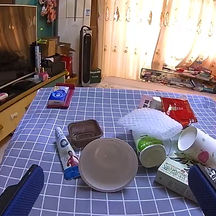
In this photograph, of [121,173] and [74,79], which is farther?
[74,79]

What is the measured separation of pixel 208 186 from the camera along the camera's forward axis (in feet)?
0.25

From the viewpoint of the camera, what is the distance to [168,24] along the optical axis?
101.54 inches

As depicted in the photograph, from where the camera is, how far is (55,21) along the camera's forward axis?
2.38 meters

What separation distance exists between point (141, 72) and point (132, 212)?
2.76m

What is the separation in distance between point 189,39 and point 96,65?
1.66 m

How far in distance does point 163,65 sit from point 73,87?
8.529 feet

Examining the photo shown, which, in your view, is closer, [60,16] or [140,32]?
[60,16]

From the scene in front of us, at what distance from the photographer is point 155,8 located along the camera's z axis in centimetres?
251.6

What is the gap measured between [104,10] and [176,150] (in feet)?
9.77

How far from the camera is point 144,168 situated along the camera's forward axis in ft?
1.07

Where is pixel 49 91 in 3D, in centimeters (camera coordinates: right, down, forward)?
(-21.1, -6.3, 62.0)

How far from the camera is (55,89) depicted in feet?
1.86

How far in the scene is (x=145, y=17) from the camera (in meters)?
2.62

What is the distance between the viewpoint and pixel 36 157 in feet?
1.10

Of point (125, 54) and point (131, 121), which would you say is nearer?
point (131, 121)

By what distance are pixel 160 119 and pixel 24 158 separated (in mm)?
287

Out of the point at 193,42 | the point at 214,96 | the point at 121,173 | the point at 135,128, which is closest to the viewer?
the point at 121,173

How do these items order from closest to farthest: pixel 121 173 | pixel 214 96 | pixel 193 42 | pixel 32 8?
pixel 121 173
pixel 32 8
pixel 214 96
pixel 193 42

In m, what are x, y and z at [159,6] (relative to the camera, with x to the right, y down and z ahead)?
(0.815, -1.682, 2.481)

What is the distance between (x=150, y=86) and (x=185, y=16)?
1.37 metres

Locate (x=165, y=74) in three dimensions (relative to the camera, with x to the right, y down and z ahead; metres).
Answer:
(0.915, -0.541, 2.703)

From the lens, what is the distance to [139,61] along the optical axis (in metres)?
2.94
